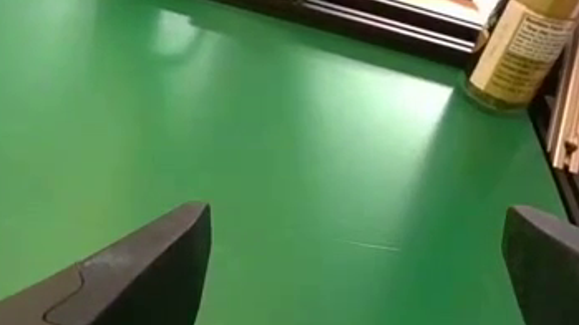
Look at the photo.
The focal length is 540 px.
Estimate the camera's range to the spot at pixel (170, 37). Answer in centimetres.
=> around 38.6 centimeters
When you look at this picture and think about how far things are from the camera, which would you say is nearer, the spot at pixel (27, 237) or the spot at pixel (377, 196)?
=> the spot at pixel (27, 237)
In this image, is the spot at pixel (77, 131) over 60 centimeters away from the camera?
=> no
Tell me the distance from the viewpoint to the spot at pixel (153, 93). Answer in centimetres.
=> around 33.4 centimeters
